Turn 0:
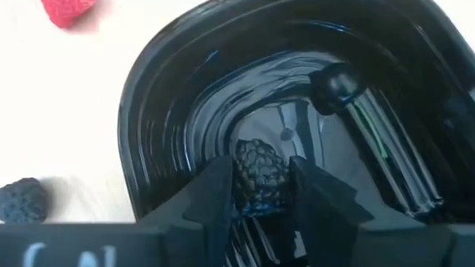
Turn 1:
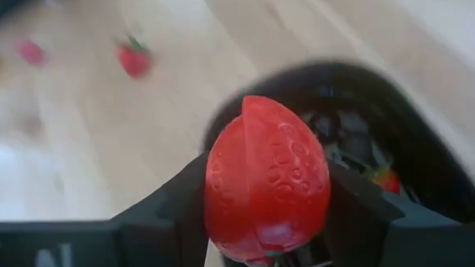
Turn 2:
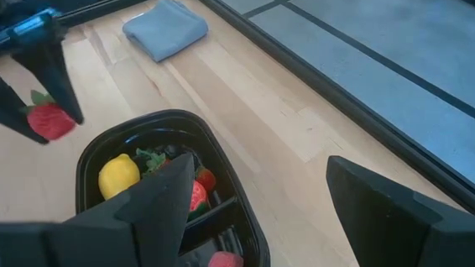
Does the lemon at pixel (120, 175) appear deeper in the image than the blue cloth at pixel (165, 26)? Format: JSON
{"result": false}

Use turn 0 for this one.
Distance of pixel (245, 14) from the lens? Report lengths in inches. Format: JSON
{"result_in": 4.7}

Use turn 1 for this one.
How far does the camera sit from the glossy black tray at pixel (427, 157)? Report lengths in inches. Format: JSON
{"result_in": 7.0}

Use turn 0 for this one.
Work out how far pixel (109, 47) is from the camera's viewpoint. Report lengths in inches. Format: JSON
{"result_in": 6.6}

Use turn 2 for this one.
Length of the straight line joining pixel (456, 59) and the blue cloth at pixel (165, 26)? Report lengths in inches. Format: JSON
{"result_in": 77.1}

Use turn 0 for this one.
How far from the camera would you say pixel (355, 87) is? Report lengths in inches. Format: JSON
{"result_in": 5.8}

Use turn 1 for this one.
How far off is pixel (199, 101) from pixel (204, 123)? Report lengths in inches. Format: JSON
{"result_in": 1.0}

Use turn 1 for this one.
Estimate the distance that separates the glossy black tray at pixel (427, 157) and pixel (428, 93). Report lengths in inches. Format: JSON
{"result_in": 2.9}

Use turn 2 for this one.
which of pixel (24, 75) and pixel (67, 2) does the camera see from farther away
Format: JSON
{"result": "pixel (24, 75)"}

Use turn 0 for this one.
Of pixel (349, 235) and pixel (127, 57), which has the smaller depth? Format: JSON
{"result": "pixel (349, 235)"}

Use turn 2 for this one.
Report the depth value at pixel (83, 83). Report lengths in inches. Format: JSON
{"result_in": 17.8}

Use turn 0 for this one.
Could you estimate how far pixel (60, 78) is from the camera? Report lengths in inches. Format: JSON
{"result_in": 6.6}

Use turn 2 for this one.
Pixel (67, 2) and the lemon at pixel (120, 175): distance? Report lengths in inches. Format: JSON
{"result_in": 7.0}

